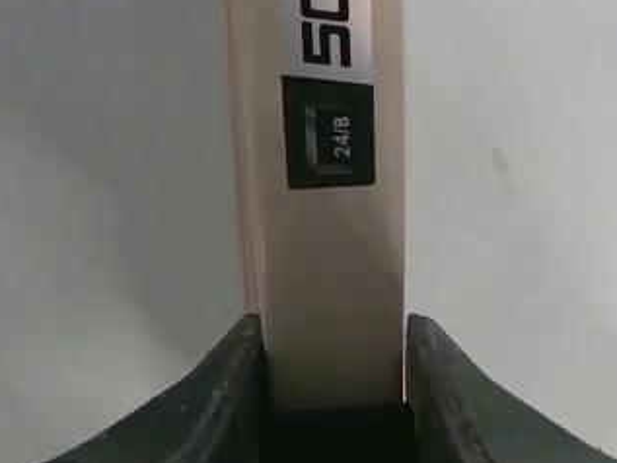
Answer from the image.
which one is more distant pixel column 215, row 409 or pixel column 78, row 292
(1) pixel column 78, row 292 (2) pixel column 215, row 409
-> (1)
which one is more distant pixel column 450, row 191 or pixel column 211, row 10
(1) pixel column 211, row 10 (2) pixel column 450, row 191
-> (2)
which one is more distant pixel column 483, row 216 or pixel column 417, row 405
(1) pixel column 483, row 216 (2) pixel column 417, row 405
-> (1)
